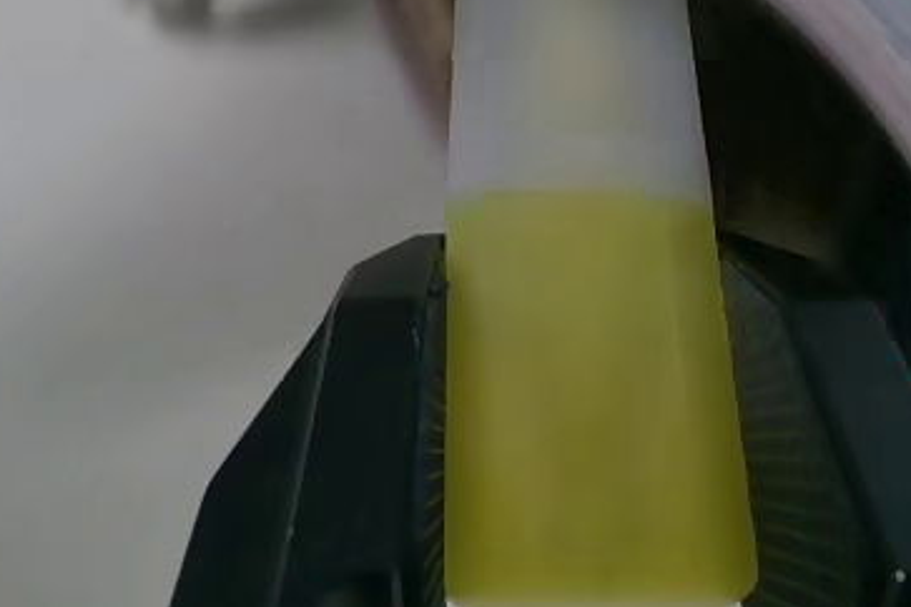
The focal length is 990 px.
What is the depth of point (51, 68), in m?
0.15
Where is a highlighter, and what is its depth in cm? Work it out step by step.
Position in the image: (573, 309)
Opposite edges: (447, 220), (713, 220)
Apparent size = 713 - 447 = 266 px
Actual size ≈ 2.4 cm
Distance = focal length × actual size / apparent size = 990 × 2.4 / 266 = 8.9 cm
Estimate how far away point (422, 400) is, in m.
0.07
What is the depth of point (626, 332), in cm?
8.3
